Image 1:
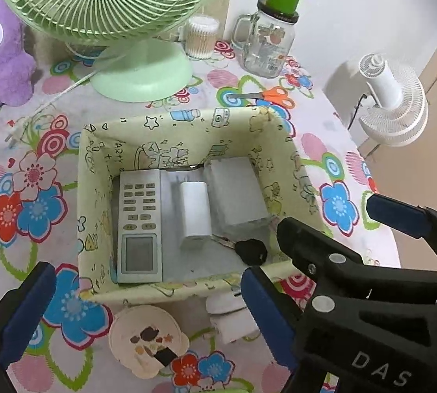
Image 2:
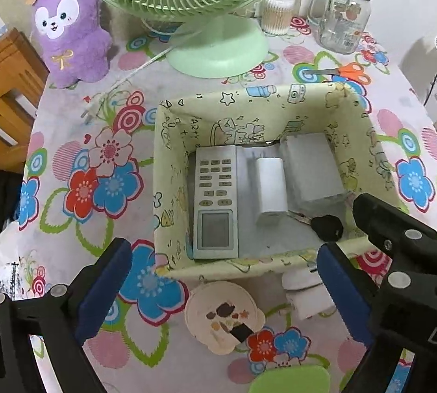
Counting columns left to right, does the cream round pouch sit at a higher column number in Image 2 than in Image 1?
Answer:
yes
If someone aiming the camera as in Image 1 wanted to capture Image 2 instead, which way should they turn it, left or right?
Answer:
left
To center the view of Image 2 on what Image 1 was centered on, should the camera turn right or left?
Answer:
right
